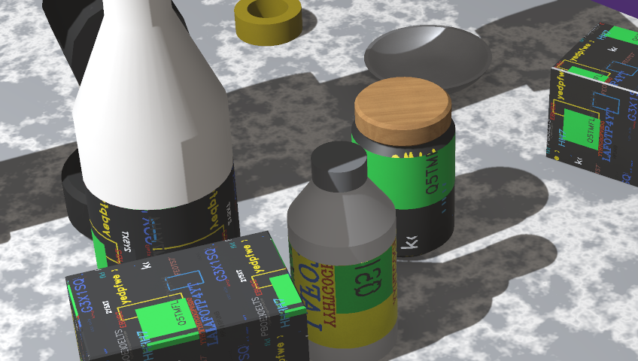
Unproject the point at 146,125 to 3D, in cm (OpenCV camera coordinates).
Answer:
(-8.1, -2.6, 69.7)

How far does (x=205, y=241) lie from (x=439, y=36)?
16.72 inches

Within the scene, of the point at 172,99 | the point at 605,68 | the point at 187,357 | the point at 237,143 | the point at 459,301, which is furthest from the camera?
the point at 237,143

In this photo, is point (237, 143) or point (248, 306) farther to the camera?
point (237, 143)

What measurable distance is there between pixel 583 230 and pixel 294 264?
215 millimetres

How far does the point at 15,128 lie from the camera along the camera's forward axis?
106.2 cm

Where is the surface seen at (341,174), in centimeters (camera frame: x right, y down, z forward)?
(1.2, -0.3, 78.3)

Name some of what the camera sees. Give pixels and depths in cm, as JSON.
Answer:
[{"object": "bottle", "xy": [344, 257], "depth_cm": 79.6}]

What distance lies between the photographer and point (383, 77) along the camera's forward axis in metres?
1.082

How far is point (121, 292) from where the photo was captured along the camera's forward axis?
65.5 cm

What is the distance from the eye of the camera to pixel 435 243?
36.03 inches

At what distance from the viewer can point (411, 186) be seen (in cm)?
88.4

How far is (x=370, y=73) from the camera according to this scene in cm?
110.2

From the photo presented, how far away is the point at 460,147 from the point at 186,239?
331 mm

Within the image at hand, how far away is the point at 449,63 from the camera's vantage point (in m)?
1.101

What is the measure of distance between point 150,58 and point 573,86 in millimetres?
362

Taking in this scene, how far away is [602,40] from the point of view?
3.238 feet

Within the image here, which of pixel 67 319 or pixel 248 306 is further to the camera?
pixel 67 319
